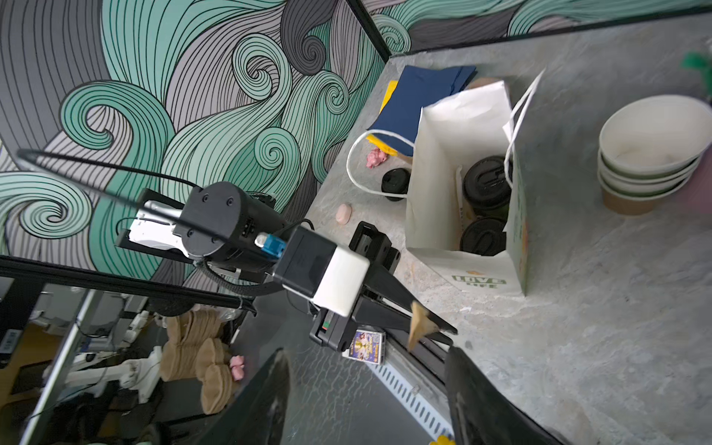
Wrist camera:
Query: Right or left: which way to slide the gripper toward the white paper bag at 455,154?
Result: I'm going with right.
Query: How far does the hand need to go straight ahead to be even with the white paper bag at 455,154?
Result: Around 15 in forward.
